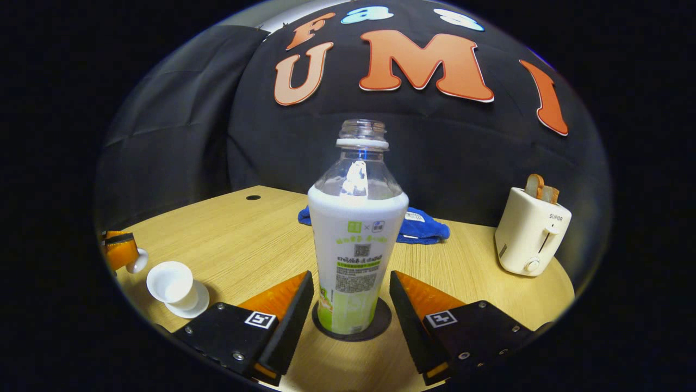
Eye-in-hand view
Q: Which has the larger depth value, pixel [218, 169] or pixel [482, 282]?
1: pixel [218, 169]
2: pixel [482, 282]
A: 1
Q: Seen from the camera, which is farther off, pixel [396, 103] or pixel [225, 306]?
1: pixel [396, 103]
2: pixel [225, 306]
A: 1
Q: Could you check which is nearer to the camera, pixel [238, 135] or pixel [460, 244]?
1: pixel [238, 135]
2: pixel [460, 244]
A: 2
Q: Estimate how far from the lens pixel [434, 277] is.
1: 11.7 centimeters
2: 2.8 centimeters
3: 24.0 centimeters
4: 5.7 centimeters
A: 3
